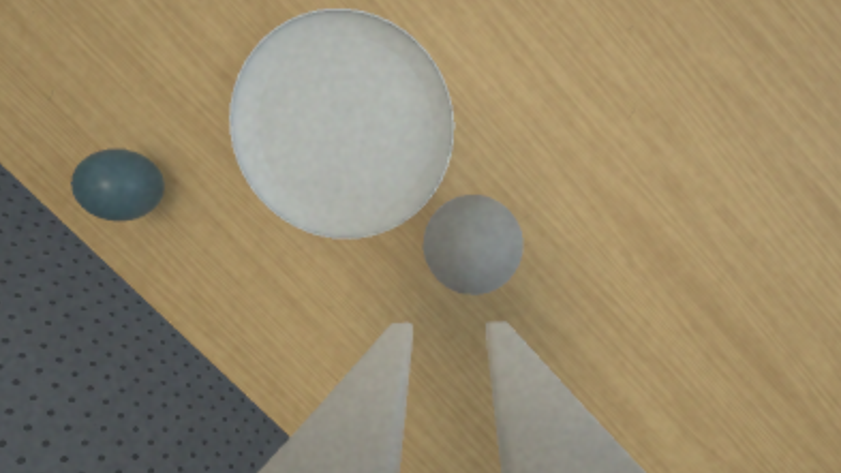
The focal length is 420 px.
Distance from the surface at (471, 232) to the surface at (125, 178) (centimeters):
19.4
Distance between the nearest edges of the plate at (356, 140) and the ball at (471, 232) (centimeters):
1.1
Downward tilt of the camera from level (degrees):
77
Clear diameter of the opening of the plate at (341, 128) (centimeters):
13.3
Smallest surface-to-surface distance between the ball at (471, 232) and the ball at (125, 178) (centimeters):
16.0
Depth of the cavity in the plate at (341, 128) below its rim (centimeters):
0.8
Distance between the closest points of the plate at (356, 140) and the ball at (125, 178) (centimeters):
4.6
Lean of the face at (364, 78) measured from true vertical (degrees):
90
